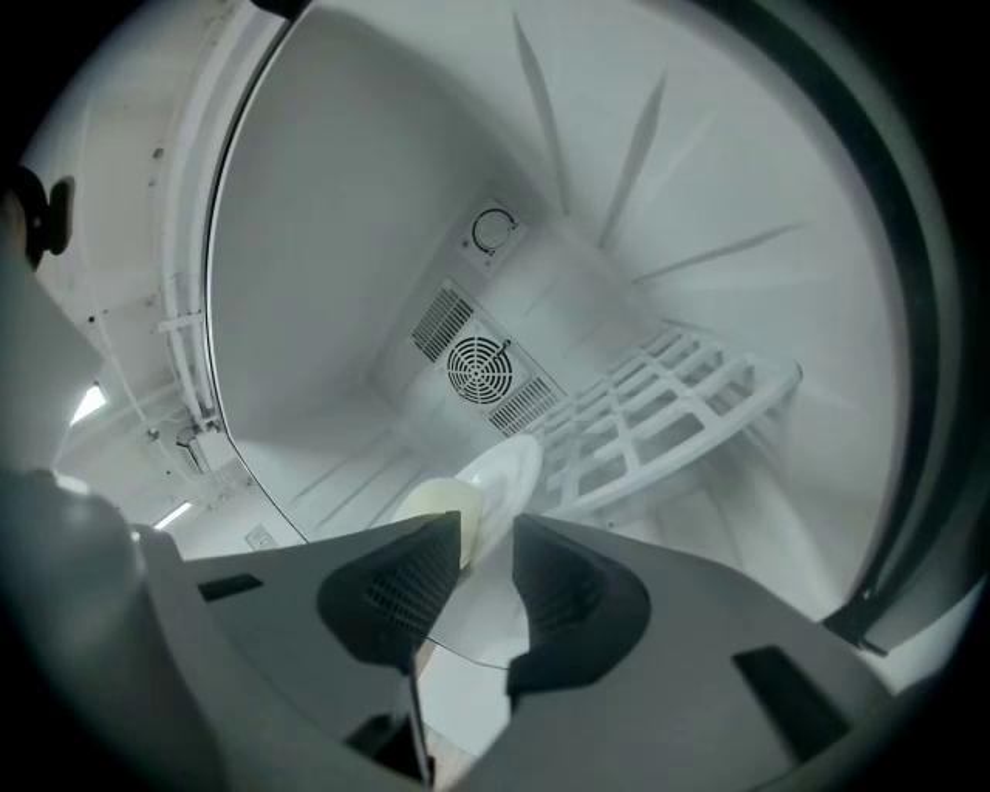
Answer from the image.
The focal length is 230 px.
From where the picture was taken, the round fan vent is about 26.7 cm away.
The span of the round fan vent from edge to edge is 7.9 cm.
